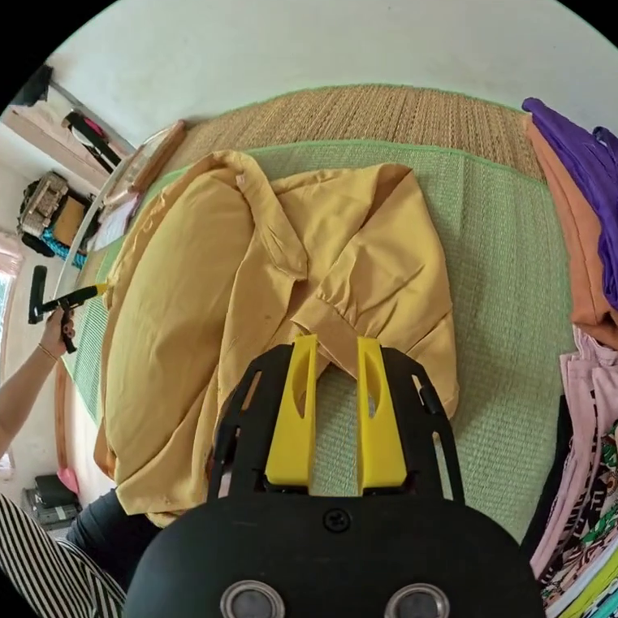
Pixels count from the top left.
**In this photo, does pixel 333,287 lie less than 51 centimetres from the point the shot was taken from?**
Yep

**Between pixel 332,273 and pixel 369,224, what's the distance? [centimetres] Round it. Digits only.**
10

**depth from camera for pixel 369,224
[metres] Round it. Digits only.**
0.31

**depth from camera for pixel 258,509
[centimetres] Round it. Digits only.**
4

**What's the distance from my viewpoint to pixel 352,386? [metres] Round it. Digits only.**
0.26

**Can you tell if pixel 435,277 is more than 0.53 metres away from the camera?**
Nope

